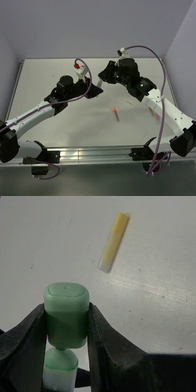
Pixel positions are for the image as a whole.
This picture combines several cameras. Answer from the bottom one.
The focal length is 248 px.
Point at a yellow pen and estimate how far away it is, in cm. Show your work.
Location: (114, 240)
Opposite edges: (103, 271), (124, 213)
Apparent span = √((124 - 103)² + (271 - 213)²) = 62 px
Actual span ≈ 11.9 cm
Distance from the camera = focal length × actual span / apparent span = 248 × 11.9 / 62 = 47.6 cm
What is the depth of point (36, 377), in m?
0.10
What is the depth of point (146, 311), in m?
0.43
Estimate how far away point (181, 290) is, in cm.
40.3
